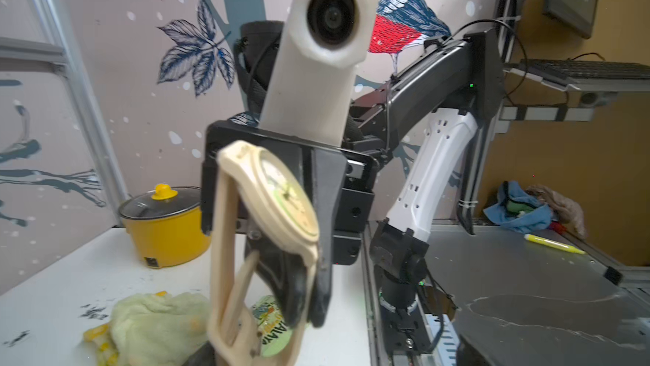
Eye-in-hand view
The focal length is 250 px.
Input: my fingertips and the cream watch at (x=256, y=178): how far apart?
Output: Close to 70mm.
